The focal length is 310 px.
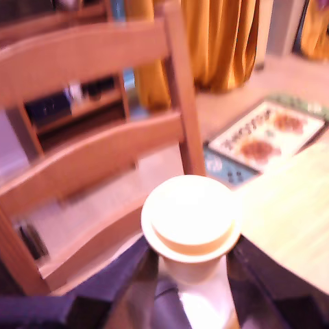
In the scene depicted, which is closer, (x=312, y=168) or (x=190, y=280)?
(x=190, y=280)

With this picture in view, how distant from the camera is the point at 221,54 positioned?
1779 mm

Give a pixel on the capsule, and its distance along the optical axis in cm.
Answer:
(191, 221), 9.5 cm

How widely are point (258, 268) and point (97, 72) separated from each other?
336mm

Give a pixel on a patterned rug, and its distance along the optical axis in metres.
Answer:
[265,136], 1.578 metres

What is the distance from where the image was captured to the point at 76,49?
0.351m

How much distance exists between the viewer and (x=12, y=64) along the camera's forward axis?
32.3 centimetres

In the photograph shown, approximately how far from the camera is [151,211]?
0.100m

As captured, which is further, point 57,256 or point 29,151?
point 29,151

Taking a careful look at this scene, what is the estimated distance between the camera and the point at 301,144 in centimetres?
150.4

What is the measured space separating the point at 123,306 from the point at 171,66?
38.6 centimetres

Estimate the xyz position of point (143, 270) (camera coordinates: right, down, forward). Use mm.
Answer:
(-7, 33, 98)

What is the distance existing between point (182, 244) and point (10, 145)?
4.687 ft

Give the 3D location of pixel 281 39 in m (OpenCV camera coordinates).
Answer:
(0.825, -0.884, 2.170)

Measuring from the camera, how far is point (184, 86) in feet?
1.457

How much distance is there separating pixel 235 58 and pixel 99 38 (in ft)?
5.328

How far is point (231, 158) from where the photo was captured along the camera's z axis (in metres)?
1.475

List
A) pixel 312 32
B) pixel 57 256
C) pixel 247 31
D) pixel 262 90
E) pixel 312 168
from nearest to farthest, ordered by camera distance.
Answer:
1. pixel 312 168
2. pixel 57 256
3. pixel 247 31
4. pixel 262 90
5. pixel 312 32

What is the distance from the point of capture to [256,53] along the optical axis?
2.017 metres
